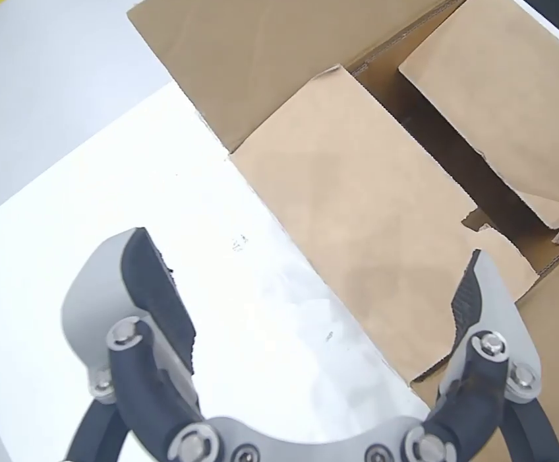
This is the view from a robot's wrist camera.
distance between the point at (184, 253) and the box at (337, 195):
263 mm
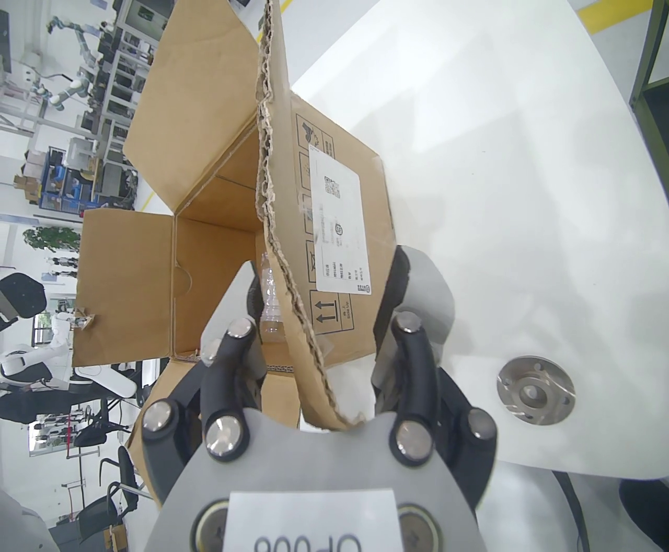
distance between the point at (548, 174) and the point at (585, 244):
67 mm
